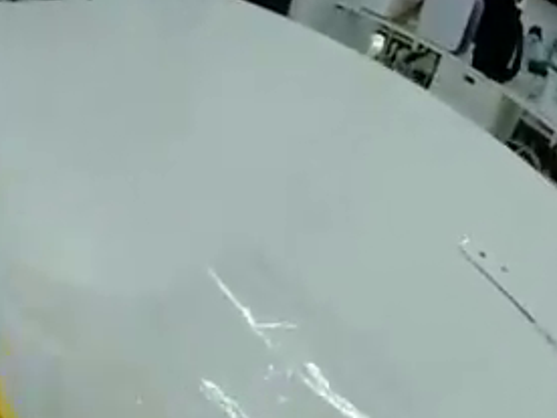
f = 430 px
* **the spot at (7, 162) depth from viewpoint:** 31.9 cm
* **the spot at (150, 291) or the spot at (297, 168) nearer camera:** The spot at (150, 291)
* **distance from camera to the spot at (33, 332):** 21.2 cm
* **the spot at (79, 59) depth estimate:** 54.4 cm
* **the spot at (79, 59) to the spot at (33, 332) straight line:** 46.7 cm
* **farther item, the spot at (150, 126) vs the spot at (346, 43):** The spot at (346, 43)
